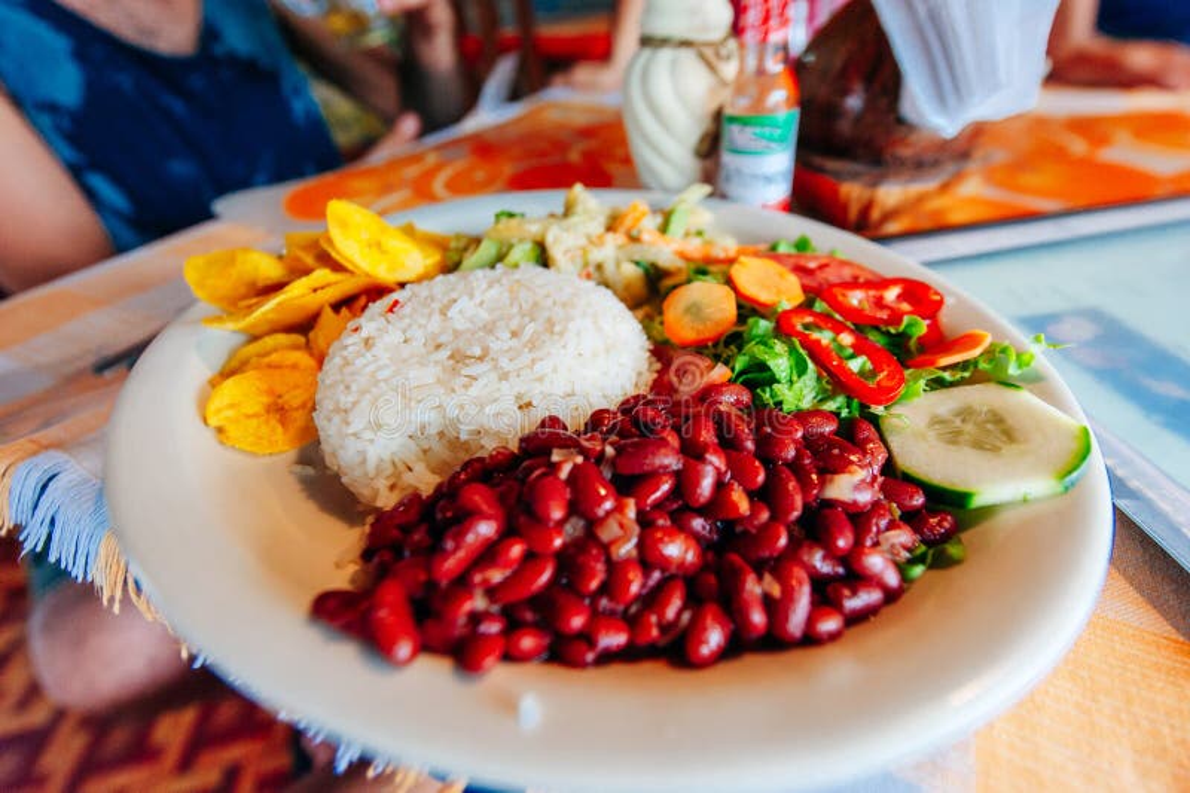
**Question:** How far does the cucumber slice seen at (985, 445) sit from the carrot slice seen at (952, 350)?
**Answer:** I'd say 0.042 metres.

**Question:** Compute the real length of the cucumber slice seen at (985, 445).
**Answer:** Approximately 0.057 metres.

